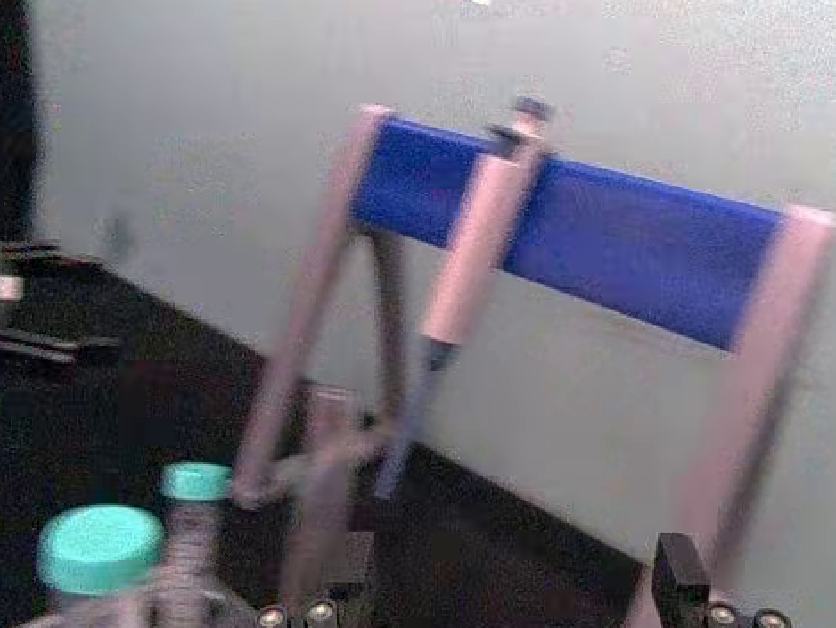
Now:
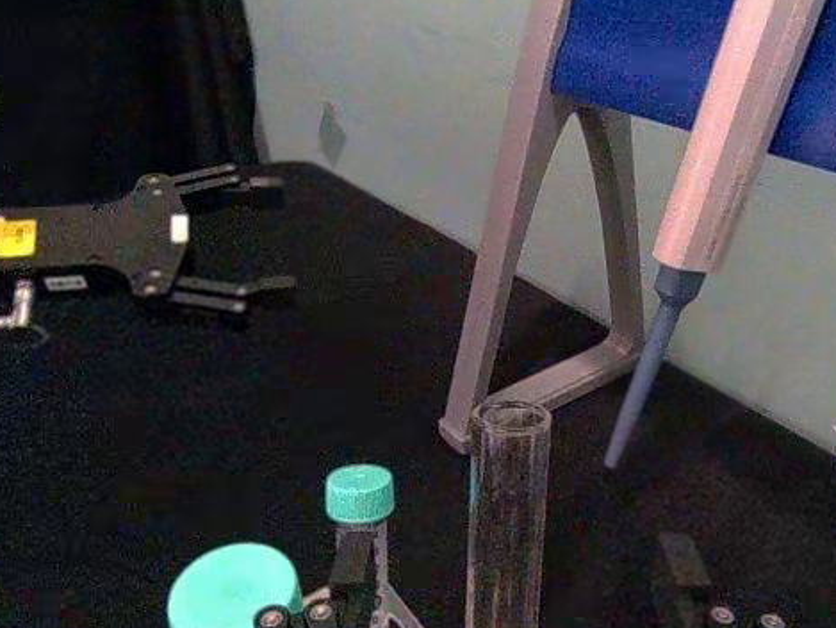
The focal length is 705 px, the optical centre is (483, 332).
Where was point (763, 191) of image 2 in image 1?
[499, 309]
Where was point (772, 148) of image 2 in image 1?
[505, 266]
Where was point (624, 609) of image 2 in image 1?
[388, 618]
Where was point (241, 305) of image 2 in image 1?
[67, 357]
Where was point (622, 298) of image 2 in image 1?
[388, 387]
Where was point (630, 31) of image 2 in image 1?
[412, 181]
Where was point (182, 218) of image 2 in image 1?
[11, 278]
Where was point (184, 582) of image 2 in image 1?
[65, 525]
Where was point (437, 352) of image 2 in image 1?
[224, 430]
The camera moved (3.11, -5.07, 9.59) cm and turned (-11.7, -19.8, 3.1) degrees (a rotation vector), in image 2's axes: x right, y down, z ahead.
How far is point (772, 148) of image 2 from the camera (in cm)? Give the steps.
Match in image 1: (505, 266)
Lens distortion: small
Without the rotation = (505, 266) rotated by (11.7, 19.8, -3.1) degrees = (761, 95)
Shift in y = 95 - 148 = -53 px
Pixels from centre = 95 - 332 = -237 px
Depth = (focal length · move down - pixels from centre · move ahead) / shift = (705 · (-5.07) - (-237) · 9.59) / (-53) = (-3574.35 - (-2272.83)) / (-53) = -1301.52 / (-53) = 24.6 cm
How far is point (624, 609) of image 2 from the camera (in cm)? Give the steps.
Match in image 1: (388, 618)
Lens distortion: small
Without the rotation = (388, 618) rotated by (11.7, 19.8, -3.1) degrees = (645, 461)
Shift in y = 461 - 609 = -148 px
Pixels from centre = 461 - 332 = 129 px
Depth = (focal length · move down - pixels from centre · move ahead) / shift = (705 · (-5.07) - 129 · 9.59) / (-148) = (-3574.35 - 1237.11) / (-148) = -4811.46 / (-148) = 32.5 cm
